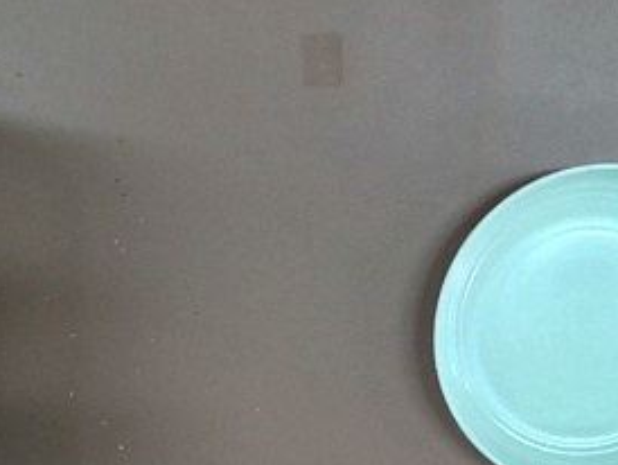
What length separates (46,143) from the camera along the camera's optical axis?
0.52 meters

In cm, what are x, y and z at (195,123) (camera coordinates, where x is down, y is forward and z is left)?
(-6.4, 52.2, 6.7)

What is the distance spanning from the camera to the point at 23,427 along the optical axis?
0.53 meters

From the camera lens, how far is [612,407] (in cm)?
53.8

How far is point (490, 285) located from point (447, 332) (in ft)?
0.13

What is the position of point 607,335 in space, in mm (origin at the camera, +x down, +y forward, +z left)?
(63, 535, -182)

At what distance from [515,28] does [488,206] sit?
10.5cm

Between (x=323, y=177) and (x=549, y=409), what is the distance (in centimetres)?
19.9

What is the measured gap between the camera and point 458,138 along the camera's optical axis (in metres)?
0.53

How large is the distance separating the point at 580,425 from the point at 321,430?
6.33 inches

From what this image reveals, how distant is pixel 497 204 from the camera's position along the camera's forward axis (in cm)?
53.3

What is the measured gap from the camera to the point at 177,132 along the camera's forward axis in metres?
0.52

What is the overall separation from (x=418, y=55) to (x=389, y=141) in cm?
5.2

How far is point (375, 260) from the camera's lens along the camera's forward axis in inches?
20.97

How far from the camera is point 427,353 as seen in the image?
1.766 ft

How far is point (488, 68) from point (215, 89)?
161mm

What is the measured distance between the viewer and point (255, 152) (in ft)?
1.72

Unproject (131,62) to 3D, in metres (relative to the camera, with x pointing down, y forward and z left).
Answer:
(-0.099, 0.518, 0.104)
